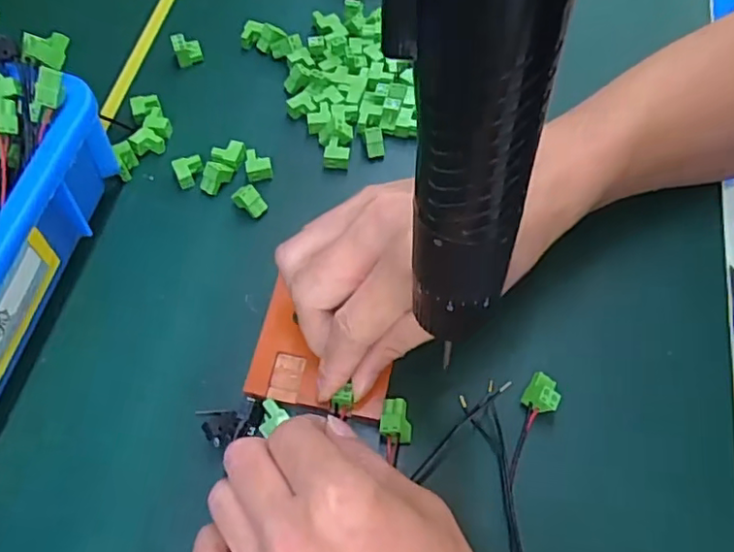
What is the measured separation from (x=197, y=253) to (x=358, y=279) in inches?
5.06

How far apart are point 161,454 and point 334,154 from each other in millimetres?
201

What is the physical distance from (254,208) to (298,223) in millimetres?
28

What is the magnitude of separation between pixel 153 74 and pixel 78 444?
0.248 meters

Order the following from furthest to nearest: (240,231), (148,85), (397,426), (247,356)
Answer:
(148,85) → (240,231) → (247,356) → (397,426)

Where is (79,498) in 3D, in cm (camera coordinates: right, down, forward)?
(-14.5, 11.2, 30.1)

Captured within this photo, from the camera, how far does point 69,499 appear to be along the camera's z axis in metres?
0.300

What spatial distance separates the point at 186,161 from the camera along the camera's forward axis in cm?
37.9

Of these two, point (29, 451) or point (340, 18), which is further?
point (340, 18)

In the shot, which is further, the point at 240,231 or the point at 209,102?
the point at 209,102

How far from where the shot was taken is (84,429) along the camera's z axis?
1.032 feet

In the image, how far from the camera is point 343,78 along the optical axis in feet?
1.351

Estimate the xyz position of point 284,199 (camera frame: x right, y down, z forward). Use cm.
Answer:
(-5.1, -4.7, 37.7)

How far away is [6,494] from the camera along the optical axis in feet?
0.981

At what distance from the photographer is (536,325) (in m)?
0.319

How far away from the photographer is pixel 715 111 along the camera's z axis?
1.085 ft

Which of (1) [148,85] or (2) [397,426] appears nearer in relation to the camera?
(2) [397,426]

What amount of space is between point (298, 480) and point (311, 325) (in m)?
0.080

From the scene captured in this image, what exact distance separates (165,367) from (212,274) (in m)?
0.061

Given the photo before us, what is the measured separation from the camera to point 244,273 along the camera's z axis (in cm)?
35.4

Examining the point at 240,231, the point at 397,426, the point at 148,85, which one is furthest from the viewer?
the point at 148,85

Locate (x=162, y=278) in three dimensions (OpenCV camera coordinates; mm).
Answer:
(-120, 2, 354)

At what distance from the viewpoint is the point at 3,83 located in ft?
1.015
